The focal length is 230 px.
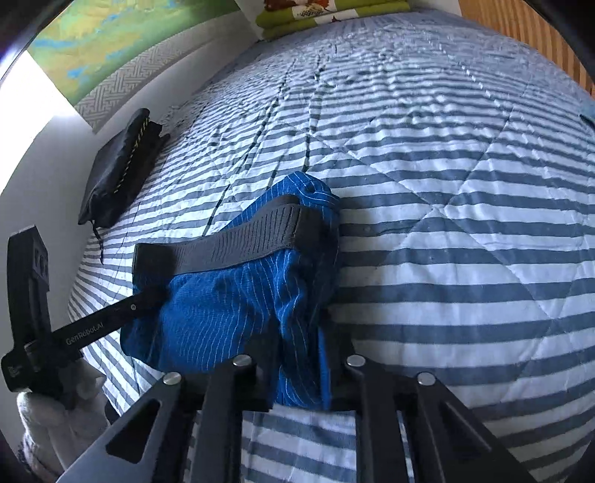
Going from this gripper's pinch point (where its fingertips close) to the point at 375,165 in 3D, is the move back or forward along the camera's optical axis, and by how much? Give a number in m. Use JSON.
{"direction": "forward", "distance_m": 0.026}

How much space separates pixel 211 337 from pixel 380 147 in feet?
0.615

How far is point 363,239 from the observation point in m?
0.135

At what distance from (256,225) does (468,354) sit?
14.1 cm

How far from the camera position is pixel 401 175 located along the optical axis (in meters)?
0.142

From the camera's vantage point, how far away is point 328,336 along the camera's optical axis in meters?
0.092

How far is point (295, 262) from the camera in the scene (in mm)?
111

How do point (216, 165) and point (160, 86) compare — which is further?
point (160, 86)

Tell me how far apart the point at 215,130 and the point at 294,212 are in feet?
0.998

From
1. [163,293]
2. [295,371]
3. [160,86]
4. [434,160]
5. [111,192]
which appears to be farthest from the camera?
[160,86]

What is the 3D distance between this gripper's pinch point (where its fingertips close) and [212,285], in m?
0.064

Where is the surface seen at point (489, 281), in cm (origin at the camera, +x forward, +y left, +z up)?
(9.0, -10.3, -1.3)

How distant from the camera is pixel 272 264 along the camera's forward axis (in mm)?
128

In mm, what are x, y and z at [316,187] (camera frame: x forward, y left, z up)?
(143, -12, 45)

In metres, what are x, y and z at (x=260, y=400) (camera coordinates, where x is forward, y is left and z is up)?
(0.063, 0.012, -0.046)

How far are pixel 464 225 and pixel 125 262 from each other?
398 millimetres

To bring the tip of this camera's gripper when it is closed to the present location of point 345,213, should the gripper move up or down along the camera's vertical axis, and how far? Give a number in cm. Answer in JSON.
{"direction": "up", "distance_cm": 6.6}

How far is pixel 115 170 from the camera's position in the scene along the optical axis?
334 millimetres

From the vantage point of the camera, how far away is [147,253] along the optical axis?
0.177 metres

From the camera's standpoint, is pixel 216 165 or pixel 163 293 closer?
pixel 163 293

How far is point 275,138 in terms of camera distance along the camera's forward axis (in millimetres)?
228

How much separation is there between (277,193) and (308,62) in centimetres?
39.3

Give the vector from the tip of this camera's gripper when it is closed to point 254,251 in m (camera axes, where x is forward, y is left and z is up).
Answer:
(0.007, 0.027, 0.040)

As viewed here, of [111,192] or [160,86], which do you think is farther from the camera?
[160,86]

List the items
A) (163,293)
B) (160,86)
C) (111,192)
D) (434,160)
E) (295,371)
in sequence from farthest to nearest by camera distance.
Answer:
(160,86) → (111,192) → (163,293) → (434,160) → (295,371)

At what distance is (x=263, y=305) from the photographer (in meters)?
0.130

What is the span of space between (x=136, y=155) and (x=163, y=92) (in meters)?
0.564
